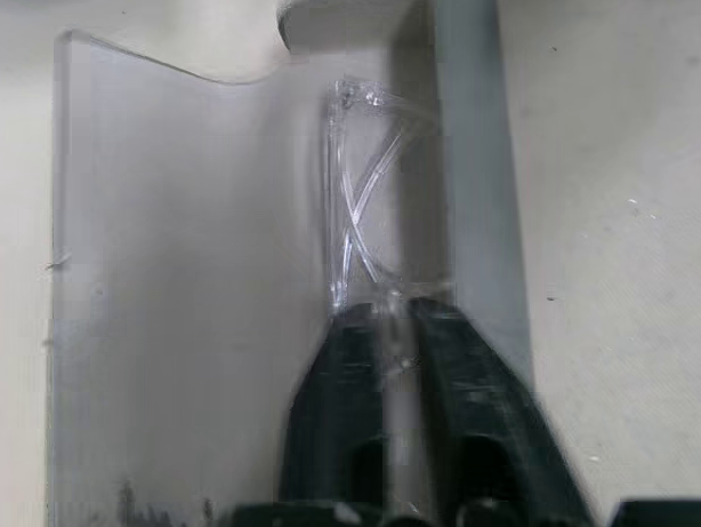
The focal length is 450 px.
Prompt: Depth estimate for the spot at pixel column 295, row 274, please. Report lengths in mm.
Response: About 116 mm

Prompt: How far do you reckon the spot at pixel column 262, row 190 is from the spot at pixel column 322, row 377, in mm?
Response: About 67 mm

Prompt: Checking: how far is the spot at pixel column 322, row 377 from my camera right now, in mm?
Response: About 71 mm

